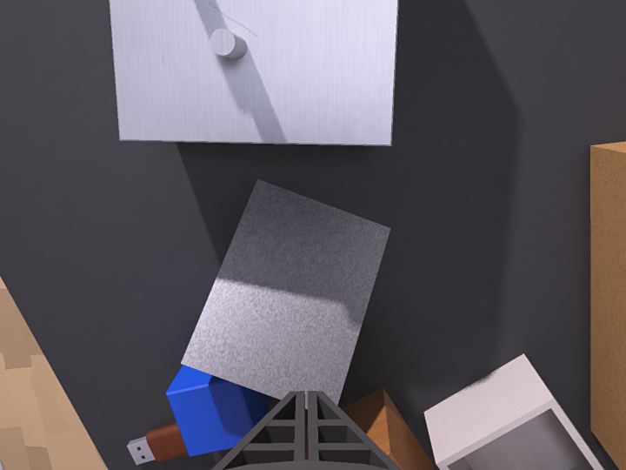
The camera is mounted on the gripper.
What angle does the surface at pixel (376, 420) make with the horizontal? about 90°
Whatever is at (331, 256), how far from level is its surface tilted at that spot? about 36°
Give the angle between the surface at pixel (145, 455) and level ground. about 1°
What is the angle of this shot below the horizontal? about 75°
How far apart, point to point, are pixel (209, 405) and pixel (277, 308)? about 2 inches
